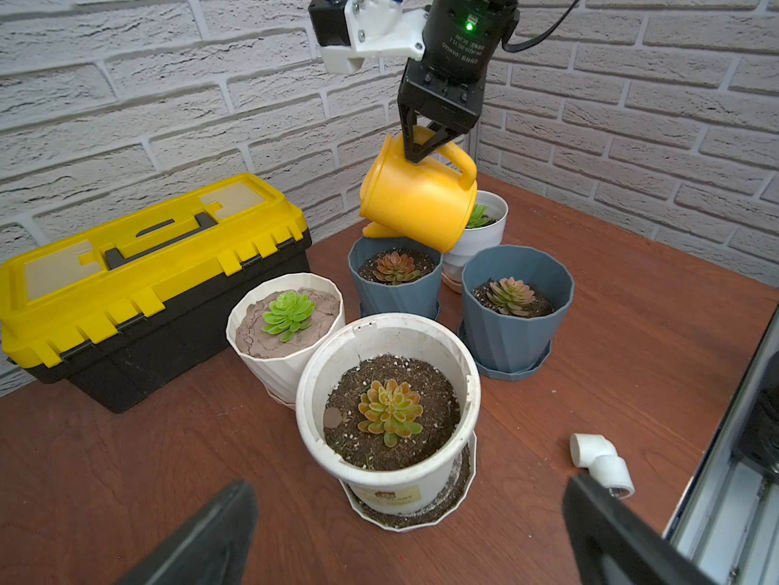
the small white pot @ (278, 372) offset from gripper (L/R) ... left 15 cm
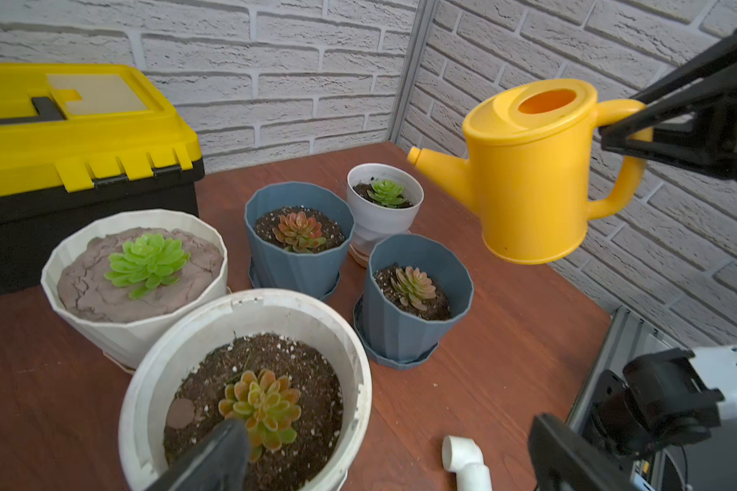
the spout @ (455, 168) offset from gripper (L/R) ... right 6 cm
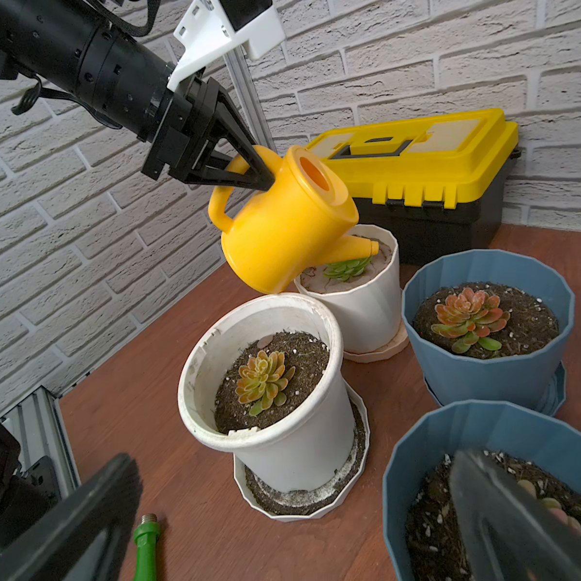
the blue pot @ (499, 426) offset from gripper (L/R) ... right 14 cm
